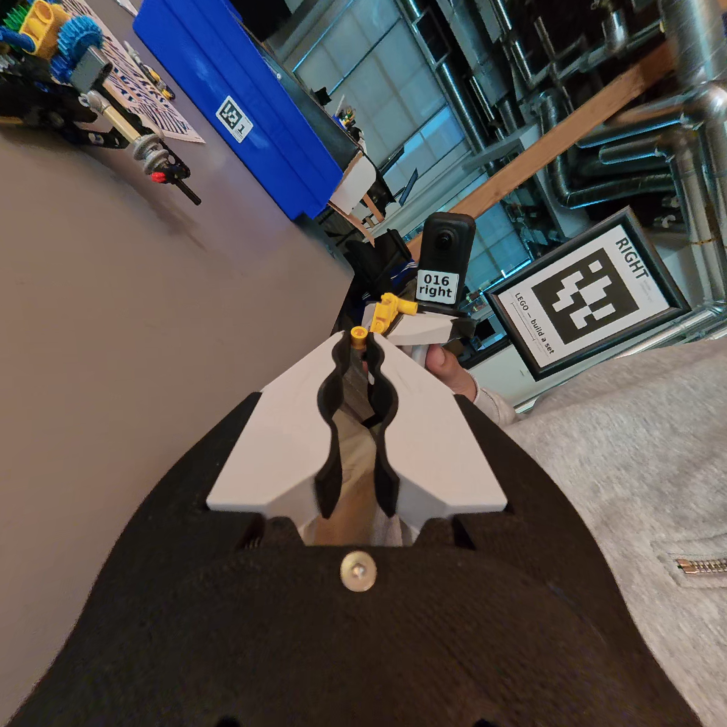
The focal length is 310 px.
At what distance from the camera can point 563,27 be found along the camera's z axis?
2.97 meters

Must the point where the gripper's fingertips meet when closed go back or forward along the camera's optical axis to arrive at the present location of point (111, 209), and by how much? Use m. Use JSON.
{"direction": "forward", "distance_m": 0.024}

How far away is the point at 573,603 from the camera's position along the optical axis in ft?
0.16

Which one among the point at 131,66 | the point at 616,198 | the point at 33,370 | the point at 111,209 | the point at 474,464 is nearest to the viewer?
the point at 474,464

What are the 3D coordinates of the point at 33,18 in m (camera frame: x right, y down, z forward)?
(-0.146, -0.153, 0.135)

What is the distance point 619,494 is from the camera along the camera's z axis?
20.3 centimetres

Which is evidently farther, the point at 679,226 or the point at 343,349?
the point at 679,226

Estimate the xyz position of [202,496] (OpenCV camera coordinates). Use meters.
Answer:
(-0.034, 0.029, 0.065)

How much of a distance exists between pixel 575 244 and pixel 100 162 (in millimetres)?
779

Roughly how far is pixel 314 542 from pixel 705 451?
0.26 metres

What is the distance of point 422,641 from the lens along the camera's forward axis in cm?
4.3

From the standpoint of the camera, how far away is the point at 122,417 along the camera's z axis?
120 mm

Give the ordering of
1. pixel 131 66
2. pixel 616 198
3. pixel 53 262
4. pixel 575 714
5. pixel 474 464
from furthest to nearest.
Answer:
pixel 616 198, pixel 131 66, pixel 53 262, pixel 474 464, pixel 575 714

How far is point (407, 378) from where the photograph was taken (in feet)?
0.33

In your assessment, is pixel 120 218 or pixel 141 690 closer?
pixel 141 690

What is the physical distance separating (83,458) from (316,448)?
3.46 inches

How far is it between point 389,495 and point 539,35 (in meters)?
4.90

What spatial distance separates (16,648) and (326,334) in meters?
0.28

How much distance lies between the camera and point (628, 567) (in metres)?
0.17

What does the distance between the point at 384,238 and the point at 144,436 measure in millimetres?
2666

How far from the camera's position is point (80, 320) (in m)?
0.13

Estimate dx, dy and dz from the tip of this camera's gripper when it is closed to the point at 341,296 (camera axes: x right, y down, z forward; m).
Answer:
(-0.033, -0.088, 0.314)

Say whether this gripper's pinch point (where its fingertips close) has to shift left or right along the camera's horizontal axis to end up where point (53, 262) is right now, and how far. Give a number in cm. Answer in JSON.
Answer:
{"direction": "left", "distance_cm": 13.4}

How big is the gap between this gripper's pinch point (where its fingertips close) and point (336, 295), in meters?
0.31

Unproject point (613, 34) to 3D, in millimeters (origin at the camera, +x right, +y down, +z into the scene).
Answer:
(1646, -2166, 2007)

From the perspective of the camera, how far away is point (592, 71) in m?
2.86

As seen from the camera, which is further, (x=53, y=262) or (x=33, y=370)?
(x=53, y=262)
